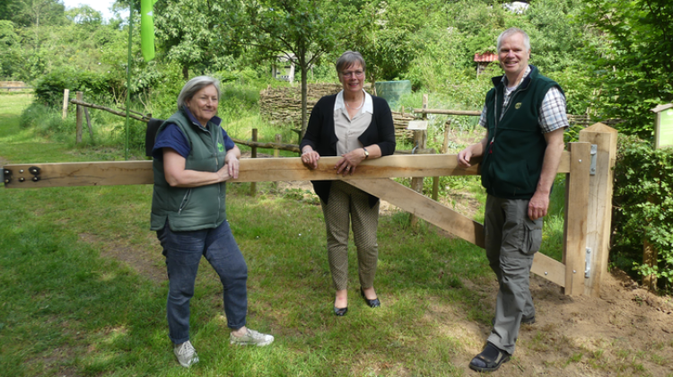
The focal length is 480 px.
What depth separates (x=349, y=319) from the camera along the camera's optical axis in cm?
338

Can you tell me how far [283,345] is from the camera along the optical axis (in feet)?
10.0

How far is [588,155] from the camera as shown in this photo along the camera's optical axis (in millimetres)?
3199

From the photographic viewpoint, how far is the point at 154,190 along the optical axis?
2590 millimetres

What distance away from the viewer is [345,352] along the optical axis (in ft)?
9.75

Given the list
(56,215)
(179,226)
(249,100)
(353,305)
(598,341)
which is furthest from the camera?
(249,100)

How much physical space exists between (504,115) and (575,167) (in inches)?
33.2

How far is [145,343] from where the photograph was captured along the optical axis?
3.09 m

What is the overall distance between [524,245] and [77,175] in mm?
2587

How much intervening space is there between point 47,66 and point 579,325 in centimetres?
4238

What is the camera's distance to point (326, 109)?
10.5 ft

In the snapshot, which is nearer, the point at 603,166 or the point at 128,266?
the point at 603,166

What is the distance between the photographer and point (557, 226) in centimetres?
511

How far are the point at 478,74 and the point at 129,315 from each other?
820 inches

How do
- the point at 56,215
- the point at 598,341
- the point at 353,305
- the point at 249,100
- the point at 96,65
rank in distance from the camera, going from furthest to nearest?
the point at 96,65 → the point at 249,100 → the point at 56,215 → the point at 353,305 → the point at 598,341

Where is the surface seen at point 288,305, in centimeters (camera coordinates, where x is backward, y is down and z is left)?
(-366, 90, 37)

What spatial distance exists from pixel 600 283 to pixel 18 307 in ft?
14.2

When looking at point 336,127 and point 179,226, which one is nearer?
point 179,226

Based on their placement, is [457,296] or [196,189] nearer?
[196,189]

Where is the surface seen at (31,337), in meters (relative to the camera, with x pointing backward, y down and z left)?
(-3.17, 0.99, 2.02)

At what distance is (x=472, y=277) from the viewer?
4.17 m

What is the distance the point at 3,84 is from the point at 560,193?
4914 cm

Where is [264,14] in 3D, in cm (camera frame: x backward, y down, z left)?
(-911, -332, 138)
